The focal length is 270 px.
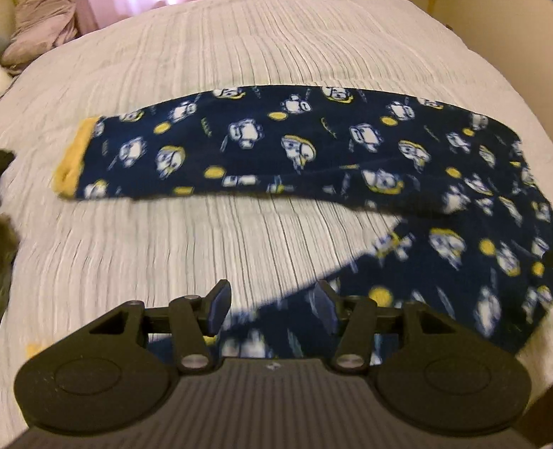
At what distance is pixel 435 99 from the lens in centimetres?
45.6

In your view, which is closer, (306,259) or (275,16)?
(306,259)

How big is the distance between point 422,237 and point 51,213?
58.8 centimetres

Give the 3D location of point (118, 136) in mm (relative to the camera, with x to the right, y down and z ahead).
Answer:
(-284, -159, 394)

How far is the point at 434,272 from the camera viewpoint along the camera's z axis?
27.8 cm

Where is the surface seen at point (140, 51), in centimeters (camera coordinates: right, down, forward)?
(-39.5, -50.8, 57.4)

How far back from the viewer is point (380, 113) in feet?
1.365

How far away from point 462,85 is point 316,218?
603 millimetres

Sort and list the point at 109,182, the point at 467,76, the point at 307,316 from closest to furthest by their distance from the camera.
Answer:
the point at 307,316
the point at 109,182
the point at 467,76

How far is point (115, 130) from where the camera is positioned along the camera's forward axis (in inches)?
15.80

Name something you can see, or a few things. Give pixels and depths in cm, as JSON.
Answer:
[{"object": "navy printed pyjama trousers", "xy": [313, 154], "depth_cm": 37.0}, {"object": "ribbed white bedspread", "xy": [242, 58], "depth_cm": 50.9}]

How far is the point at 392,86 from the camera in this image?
468 millimetres

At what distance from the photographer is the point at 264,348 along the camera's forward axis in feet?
0.795

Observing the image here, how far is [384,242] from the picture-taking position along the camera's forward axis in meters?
0.311

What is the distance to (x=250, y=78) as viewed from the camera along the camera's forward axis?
0.468 meters

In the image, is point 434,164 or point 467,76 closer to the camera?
point 434,164

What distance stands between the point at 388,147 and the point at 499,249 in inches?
9.31

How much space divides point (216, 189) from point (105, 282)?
20.0cm
